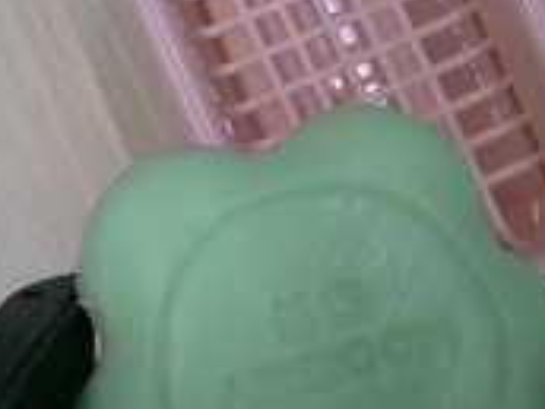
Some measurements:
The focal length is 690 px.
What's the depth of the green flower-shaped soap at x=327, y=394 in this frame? 3 inches
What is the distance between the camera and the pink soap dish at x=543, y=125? 6 inches
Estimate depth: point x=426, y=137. 3 inches
